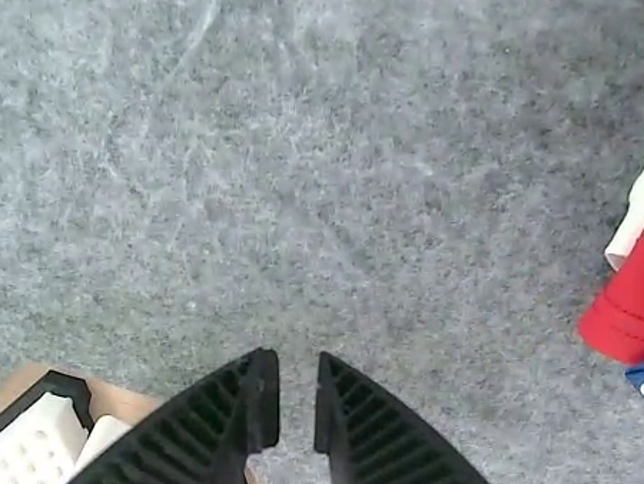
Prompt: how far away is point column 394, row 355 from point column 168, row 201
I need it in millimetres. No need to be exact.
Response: 95

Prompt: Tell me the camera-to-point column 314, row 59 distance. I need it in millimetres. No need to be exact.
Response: 188

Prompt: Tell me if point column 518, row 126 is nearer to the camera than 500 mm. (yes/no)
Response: yes

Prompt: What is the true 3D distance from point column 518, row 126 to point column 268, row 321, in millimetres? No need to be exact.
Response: 104

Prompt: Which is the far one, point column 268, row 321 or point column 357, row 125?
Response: point column 268, row 321

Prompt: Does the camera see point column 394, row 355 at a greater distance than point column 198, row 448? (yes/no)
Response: yes

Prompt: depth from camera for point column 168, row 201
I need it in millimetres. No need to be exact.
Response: 208

